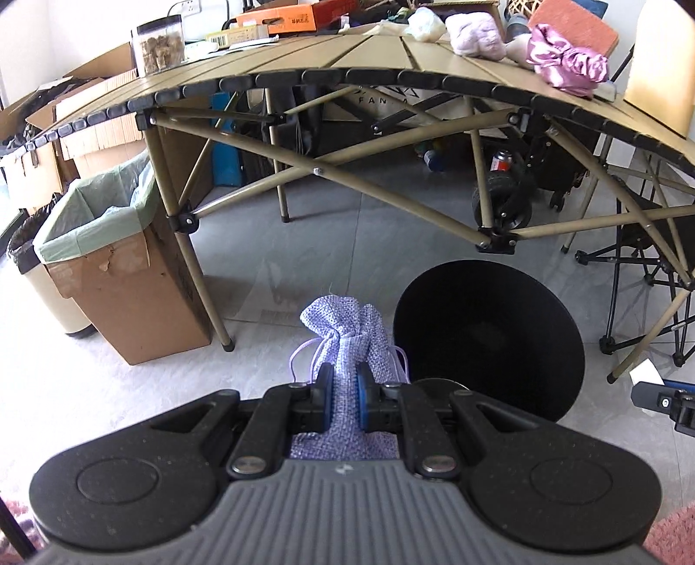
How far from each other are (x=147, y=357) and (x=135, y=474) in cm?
66.3

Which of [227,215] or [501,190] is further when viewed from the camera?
[227,215]

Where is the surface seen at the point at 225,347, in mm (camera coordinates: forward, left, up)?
(605, 240, -115)

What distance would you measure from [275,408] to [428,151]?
3.929 feet

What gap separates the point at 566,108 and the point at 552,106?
0.011 meters

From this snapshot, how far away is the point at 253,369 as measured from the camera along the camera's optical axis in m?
0.587

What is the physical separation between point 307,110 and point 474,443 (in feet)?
2.655

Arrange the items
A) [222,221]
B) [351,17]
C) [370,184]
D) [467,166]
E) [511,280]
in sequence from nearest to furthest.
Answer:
[370,184]
[511,280]
[351,17]
[222,221]
[467,166]

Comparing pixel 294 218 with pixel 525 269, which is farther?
pixel 294 218

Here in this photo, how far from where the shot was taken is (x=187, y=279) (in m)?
0.563

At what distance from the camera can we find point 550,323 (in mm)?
337

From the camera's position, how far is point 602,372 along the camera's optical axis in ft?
1.762

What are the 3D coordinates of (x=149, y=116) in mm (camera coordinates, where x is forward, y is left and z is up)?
(270, 216, 190)

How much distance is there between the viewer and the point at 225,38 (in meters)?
0.465

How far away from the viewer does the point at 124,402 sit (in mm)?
521

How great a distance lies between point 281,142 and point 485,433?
84.8cm

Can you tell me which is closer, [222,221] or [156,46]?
[156,46]

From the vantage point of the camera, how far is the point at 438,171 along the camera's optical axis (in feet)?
3.607

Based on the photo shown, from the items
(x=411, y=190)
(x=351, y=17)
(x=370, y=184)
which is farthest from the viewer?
(x=411, y=190)

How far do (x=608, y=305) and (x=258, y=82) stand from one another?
927mm

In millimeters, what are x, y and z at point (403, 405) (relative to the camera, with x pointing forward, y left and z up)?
(87, -16, -33)

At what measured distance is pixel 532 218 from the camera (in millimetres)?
908

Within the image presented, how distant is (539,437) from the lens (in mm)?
61
